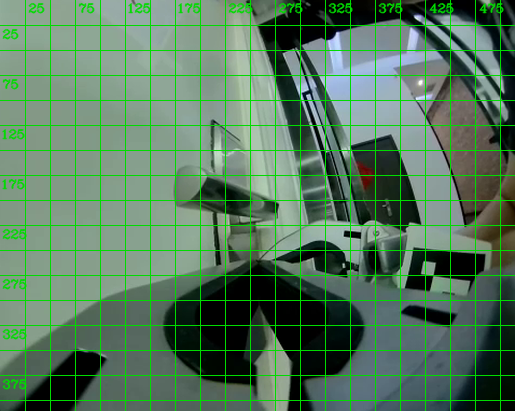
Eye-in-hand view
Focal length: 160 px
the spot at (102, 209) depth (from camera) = 8.2 cm
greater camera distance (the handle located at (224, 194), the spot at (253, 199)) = The spot at (253, 199)
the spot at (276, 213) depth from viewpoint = 16.6 cm
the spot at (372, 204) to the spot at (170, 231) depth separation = 275.0 cm
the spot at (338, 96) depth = 289.7 cm
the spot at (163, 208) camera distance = 12.6 cm
